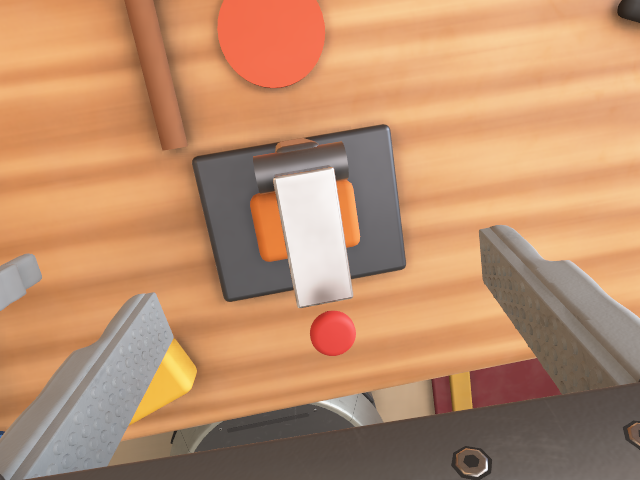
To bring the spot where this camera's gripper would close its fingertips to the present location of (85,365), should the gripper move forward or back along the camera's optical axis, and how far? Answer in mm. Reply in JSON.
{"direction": "back", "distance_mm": 35}

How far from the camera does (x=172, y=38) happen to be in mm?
368

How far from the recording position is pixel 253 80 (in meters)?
0.377

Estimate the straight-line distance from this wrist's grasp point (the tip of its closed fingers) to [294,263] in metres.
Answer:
0.113

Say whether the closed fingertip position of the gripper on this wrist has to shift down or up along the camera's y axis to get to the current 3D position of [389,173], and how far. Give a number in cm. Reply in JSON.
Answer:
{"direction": "up", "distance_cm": 7.6}

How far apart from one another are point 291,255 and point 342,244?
31 millimetres

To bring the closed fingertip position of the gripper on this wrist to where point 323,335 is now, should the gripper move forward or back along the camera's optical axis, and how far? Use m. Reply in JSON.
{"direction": "forward", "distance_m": 0.092}

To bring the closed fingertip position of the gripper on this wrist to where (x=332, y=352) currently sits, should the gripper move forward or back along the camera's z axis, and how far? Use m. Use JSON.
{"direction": "forward", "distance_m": 0.095}

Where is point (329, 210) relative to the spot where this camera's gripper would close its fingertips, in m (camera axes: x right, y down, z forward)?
(0.006, -0.033, 0.106)

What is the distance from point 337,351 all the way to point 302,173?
0.103 m

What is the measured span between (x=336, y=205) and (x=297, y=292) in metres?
0.058

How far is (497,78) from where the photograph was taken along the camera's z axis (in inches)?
15.78

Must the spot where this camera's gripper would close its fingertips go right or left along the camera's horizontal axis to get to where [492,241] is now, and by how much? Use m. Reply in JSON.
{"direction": "right", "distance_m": 0.053}

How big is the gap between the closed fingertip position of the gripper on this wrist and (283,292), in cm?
28.4

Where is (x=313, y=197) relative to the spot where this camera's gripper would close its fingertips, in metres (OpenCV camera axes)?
(-0.003, -0.041, 0.103)

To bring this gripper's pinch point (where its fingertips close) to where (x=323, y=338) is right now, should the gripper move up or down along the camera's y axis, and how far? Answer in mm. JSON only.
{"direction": "down", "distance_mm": 39}

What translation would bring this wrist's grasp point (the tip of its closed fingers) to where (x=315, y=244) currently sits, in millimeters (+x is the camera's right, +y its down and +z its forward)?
(-2, -13, 110)

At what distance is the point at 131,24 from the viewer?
1.137ft

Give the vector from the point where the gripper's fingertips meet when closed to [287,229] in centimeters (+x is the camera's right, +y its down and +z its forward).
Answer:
(-1.8, -2.2, 10.7)

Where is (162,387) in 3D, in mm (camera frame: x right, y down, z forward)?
(-144, 135, 401)
